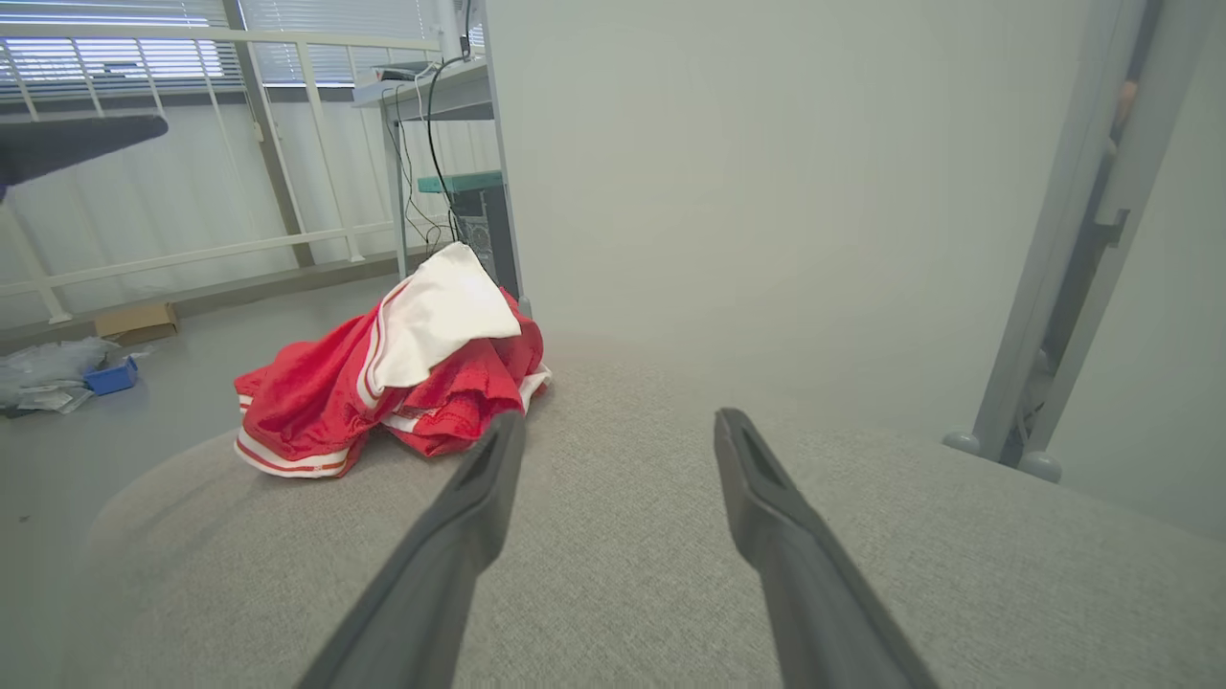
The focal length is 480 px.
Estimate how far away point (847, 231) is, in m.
0.580
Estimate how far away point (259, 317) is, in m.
2.147
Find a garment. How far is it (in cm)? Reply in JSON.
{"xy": [427, 365], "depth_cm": 33.0}
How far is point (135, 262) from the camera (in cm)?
212.7
